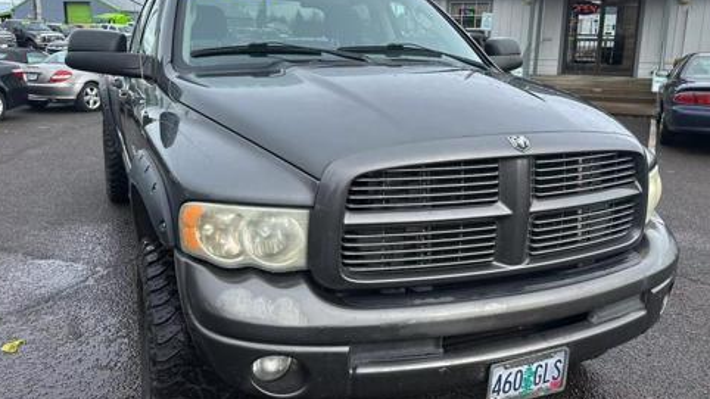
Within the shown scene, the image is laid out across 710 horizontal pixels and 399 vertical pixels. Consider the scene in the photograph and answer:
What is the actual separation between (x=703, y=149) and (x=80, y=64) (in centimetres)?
895

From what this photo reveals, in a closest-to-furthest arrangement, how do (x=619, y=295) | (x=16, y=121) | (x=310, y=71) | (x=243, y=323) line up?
(x=243, y=323)
(x=619, y=295)
(x=310, y=71)
(x=16, y=121)

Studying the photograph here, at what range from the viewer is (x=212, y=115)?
234 centimetres

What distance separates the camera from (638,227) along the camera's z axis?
2.43m

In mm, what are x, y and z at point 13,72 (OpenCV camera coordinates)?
(-6233, -2316, 11940)

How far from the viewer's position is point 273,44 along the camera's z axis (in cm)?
310

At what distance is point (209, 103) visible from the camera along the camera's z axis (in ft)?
7.87

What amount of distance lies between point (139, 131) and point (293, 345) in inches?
62.7

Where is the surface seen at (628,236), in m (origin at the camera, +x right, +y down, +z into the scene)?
(1.00, 0.13, 2.40)

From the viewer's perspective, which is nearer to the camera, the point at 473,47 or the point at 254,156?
the point at 254,156

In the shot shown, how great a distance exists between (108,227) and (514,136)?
4.31 meters

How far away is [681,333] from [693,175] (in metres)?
4.78

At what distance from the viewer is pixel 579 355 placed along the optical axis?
2174mm

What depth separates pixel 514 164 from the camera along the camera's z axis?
200 cm

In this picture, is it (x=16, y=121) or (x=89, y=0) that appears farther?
(x=89, y=0)

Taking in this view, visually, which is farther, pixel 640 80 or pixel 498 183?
pixel 640 80

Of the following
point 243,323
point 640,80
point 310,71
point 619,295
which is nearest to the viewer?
point 243,323

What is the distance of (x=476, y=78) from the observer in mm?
2739

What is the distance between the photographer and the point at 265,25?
3.20 metres

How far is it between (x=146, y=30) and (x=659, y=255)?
3.01m

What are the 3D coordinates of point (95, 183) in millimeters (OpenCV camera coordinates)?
(-2815, -177, 7114)

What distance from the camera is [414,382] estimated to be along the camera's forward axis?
6.37ft

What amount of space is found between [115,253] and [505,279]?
11.6 feet
